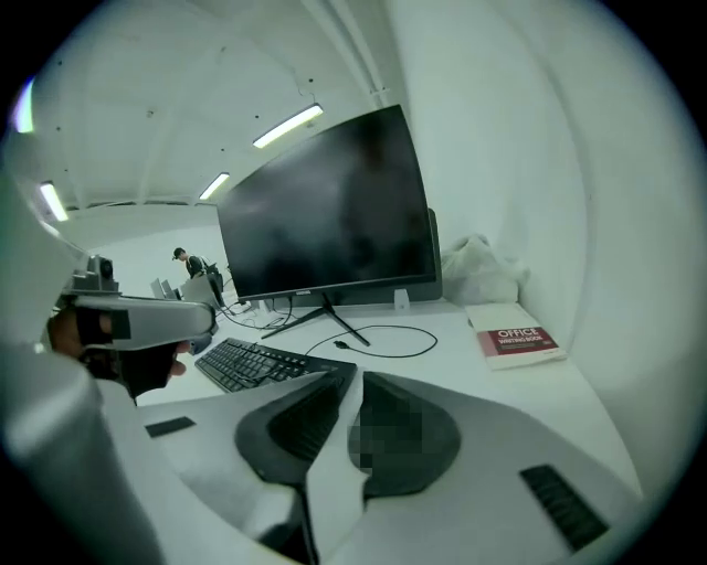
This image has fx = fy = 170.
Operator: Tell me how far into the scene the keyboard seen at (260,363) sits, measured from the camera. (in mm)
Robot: 290 mm.
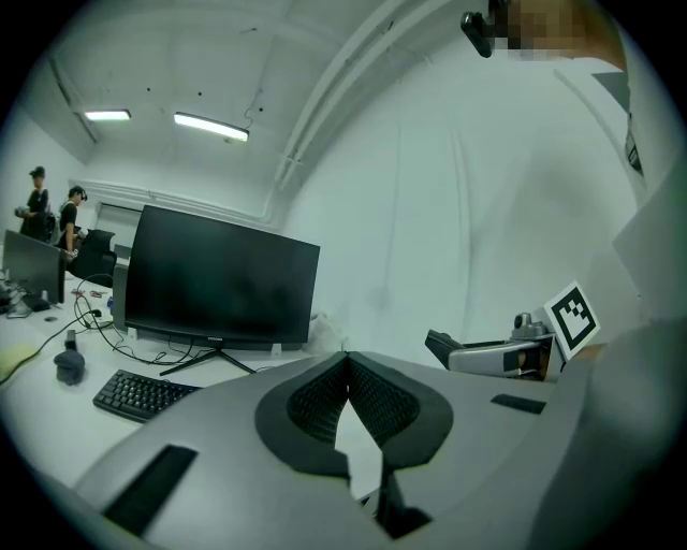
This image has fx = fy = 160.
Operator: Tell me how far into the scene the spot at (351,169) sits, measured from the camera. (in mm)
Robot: 1118 mm.
